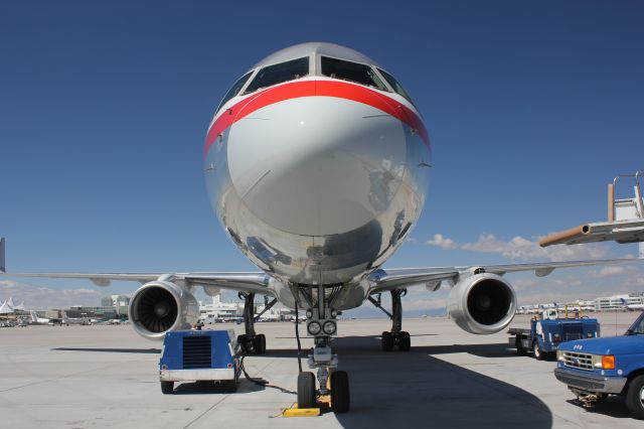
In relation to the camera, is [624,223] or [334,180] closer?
[334,180]

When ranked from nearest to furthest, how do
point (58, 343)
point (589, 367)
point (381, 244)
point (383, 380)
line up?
point (381, 244) → point (589, 367) → point (383, 380) → point (58, 343)

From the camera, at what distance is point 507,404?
23.9 ft

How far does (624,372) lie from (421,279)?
7.61 meters

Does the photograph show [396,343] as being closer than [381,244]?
No

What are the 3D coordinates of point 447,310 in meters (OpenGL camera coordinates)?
(2.21, -1.69, -9.86)

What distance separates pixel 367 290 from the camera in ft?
40.1

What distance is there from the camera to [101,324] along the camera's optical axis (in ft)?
250

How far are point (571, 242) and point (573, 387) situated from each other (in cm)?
209

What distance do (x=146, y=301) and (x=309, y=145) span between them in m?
8.55

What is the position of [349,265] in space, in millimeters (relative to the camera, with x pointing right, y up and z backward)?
(276, -508, -5586)

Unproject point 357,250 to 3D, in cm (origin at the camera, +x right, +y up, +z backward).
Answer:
(33, -33, -522)

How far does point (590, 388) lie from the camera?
666 cm

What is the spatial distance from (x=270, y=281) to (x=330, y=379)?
6250 mm

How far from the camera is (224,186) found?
4.81 m

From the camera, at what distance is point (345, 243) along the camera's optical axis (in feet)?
16.5

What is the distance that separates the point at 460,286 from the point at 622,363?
11.7 feet

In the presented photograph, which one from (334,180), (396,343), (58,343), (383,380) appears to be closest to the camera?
(334,180)

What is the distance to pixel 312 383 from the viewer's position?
6945mm

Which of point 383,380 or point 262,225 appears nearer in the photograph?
point 262,225

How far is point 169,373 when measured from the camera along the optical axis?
897 cm

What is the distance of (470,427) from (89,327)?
194 feet

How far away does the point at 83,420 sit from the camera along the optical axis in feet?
22.5
